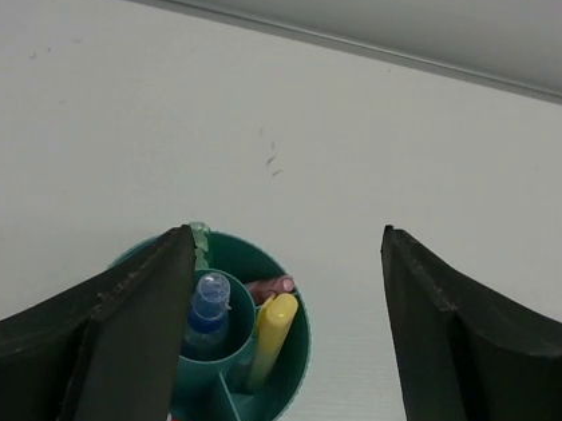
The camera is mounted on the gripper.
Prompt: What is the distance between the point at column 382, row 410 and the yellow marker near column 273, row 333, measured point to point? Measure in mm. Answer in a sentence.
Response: The 3D distance between the point at column 382, row 410 and the yellow marker near column 273, row 333 comes to 175 millimetres.

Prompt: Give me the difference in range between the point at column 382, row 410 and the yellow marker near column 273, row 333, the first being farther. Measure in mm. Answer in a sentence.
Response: The camera's distance to the point at column 382, row 410 is greater than its distance to the yellow marker near column 273, row 333 by 120 millimetres.

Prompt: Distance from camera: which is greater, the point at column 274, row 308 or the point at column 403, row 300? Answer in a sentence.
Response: Between the point at column 274, row 308 and the point at column 403, row 300, the greater distance from the camera belongs to the point at column 274, row 308.

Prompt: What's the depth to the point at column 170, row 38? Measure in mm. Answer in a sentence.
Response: The scene depth at the point at column 170, row 38 is 637 millimetres.

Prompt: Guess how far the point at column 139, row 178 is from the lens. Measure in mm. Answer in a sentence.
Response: The z-distance from the camera to the point at column 139, row 178 is 514 millimetres.

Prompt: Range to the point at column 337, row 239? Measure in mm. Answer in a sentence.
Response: The camera is separated from the point at column 337, row 239 by 528 millimetres.

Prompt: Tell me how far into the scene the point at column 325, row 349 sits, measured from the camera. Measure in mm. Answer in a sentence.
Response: In camera coordinates, the point at column 325, row 349 has a depth of 461 millimetres.

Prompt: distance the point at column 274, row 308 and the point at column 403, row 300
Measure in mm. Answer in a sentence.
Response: The Euclidean distance from the point at column 274, row 308 to the point at column 403, row 300 measures 206 millimetres.

